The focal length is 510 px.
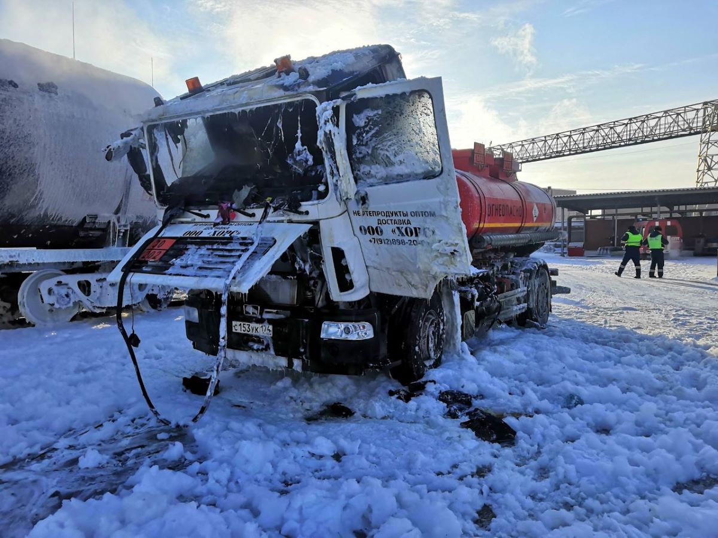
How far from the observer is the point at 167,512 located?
267cm

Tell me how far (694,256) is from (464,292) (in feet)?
90.6

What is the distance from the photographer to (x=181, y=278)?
3.97 m

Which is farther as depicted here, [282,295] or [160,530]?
[282,295]

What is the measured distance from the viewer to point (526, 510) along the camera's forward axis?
288 centimetres

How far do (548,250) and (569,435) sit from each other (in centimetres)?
3675

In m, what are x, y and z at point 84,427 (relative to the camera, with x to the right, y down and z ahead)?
(-2.18, 1.26, 4.03)

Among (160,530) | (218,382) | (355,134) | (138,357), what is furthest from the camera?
(138,357)

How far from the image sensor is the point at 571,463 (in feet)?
10.9

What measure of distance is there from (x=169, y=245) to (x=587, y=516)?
3789 mm

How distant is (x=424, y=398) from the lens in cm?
450

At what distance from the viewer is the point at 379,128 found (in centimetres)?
431

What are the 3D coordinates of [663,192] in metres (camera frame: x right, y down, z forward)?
(18.77, -4.73, 31.20)

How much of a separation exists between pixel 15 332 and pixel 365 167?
6.22 metres

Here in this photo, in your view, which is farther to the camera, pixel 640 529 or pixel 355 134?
pixel 355 134

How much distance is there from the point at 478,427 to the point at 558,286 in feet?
19.1

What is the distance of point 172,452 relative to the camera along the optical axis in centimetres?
350

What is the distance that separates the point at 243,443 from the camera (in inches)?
136

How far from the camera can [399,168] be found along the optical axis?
14.2 feet

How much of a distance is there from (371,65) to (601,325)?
575cm

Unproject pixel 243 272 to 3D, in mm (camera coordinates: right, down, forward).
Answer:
(-860, 24, 3766)

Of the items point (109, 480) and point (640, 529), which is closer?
point (640, 529)

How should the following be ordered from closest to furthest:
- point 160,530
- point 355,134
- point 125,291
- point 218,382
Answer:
point 160,530 < point 355,134 < point 218,382 < point 125,291
